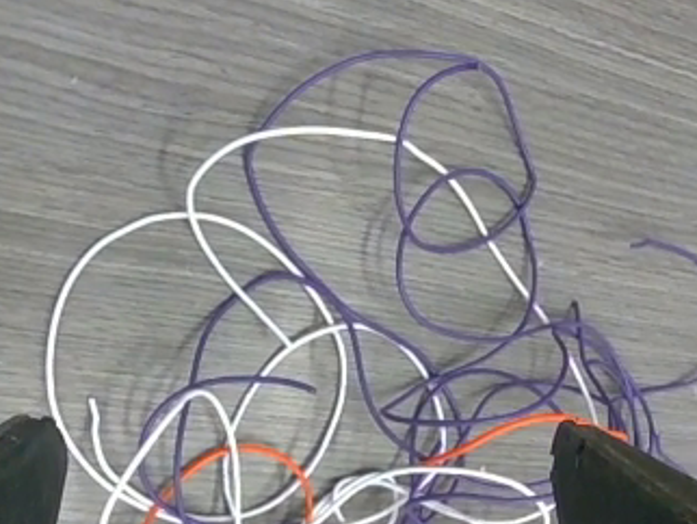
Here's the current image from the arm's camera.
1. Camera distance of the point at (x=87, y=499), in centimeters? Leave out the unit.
25.0
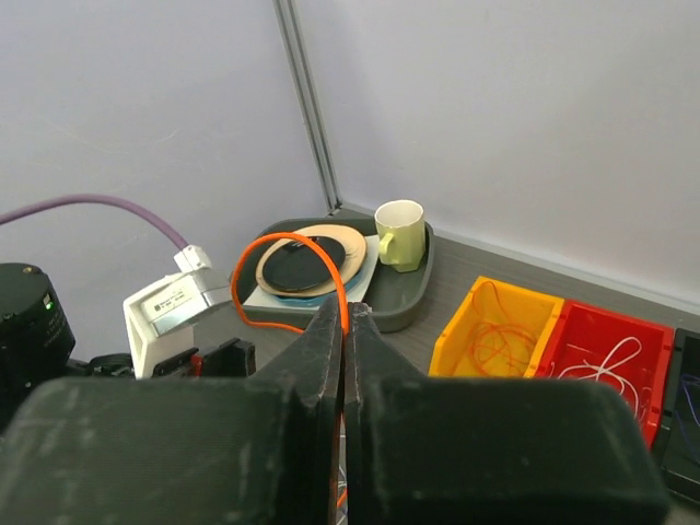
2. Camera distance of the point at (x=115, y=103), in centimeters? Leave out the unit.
63.9
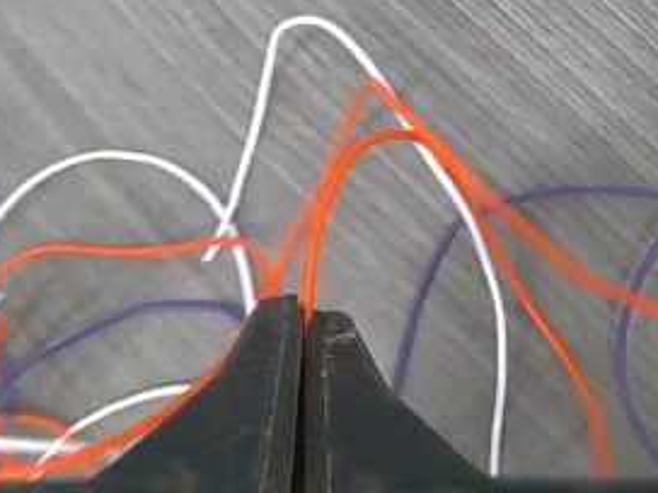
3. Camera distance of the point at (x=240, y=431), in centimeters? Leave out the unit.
9.3
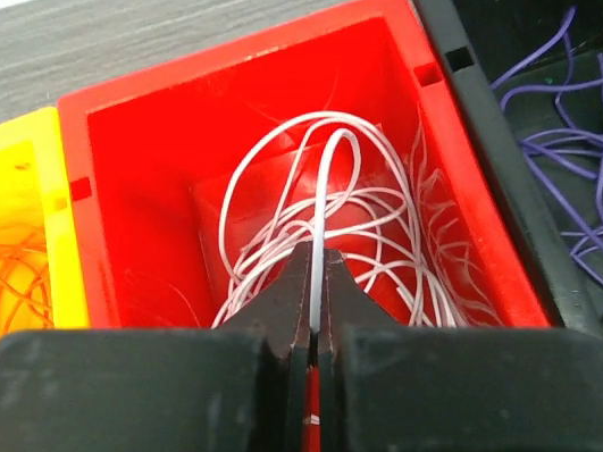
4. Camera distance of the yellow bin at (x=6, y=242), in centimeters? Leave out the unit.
20.7
